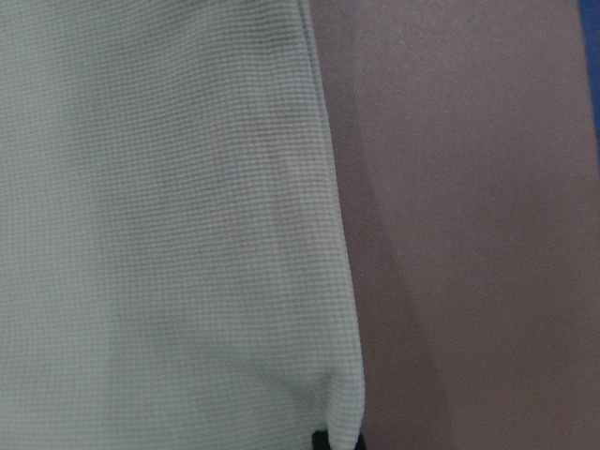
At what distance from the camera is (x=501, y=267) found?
152 millimetres

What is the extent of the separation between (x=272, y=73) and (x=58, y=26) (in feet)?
0.293

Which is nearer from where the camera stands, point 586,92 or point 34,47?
point 586,92

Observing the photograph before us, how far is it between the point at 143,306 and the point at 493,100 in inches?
5.71

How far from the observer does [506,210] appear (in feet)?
0.498

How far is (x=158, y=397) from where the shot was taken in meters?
0.155

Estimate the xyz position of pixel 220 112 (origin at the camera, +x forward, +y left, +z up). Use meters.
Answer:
(0.155, 0.029, 0.040)

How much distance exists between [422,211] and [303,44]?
0.073 metres

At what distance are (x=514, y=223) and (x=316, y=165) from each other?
0.072m

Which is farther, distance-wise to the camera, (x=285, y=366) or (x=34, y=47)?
(x=34, y=47)

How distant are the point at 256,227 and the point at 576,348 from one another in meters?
0.117

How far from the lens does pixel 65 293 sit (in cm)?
16.4

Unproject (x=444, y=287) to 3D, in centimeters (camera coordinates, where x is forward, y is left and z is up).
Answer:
(15.4, -5.1, -2.3)

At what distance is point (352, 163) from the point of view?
15.9cm

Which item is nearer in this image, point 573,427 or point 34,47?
point 573,427

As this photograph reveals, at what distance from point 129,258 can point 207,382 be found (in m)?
0.053

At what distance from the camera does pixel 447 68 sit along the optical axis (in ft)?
0.507

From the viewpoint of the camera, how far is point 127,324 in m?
0.159

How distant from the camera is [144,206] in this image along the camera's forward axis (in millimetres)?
161

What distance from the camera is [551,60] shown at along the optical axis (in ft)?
0.493

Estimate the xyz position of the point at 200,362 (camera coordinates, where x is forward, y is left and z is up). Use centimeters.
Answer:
(15.3, 3.6, -4.9)
